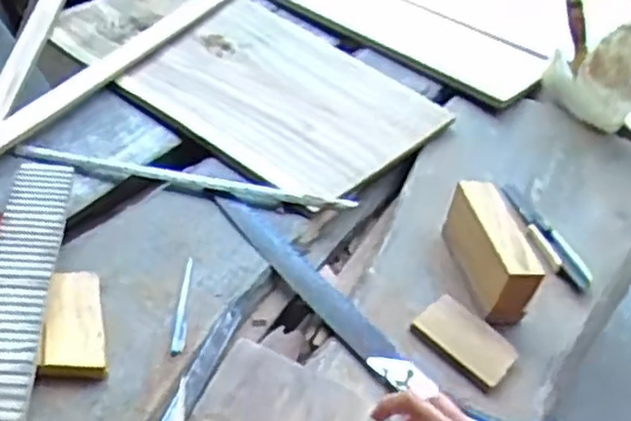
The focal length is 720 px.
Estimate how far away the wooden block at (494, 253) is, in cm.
81.5
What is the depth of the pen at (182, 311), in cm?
78.2
